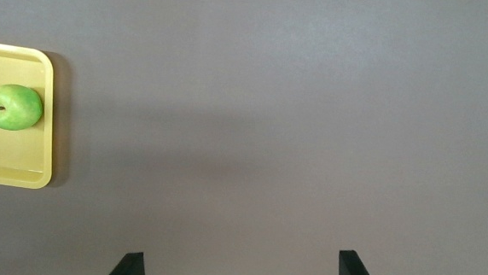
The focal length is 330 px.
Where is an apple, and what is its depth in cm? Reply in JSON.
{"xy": [16, 108], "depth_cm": 55.8}
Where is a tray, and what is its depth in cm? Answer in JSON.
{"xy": [20, 153], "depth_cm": 64.3}
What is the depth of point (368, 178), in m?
0.645
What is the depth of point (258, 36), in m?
0.596
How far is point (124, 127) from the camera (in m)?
0.633
